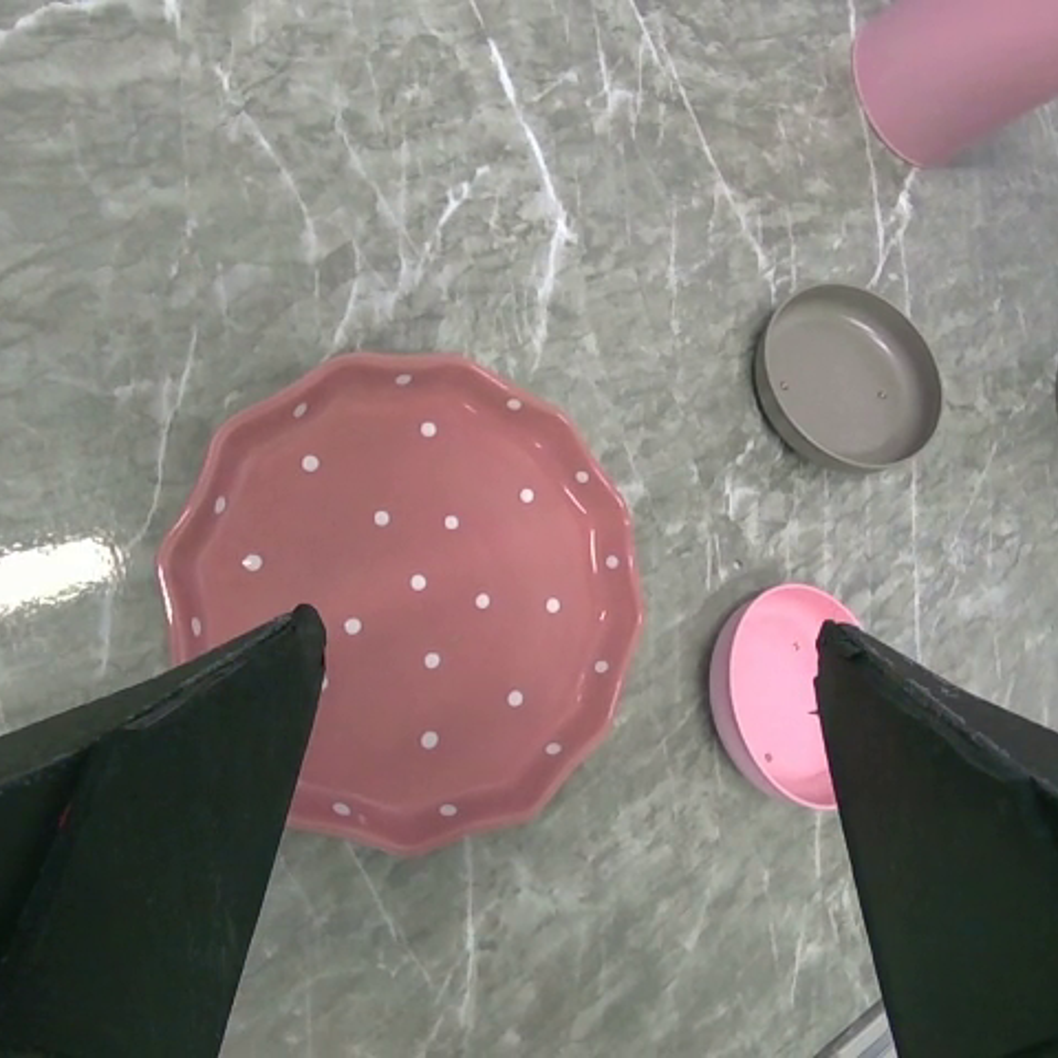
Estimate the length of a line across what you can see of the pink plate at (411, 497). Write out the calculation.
True span ≈ 19.2 cm
Edges: (270, 399), (552, 793)
Span in the image = √((552 − 270)² + (793 − 399)²) = 485 px
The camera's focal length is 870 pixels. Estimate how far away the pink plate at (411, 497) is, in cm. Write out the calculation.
Depth = focal length × true span / span in the image = 870 × 19.2 / 485 = 34.4 cm
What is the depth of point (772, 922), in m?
0.440
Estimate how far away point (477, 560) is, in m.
0.368
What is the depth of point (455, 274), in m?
0.388
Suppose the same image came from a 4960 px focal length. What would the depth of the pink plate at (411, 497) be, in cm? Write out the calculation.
Depth = focal length × true span / span in the image = 4960 × 19.2 / 485 = 196.4 cm
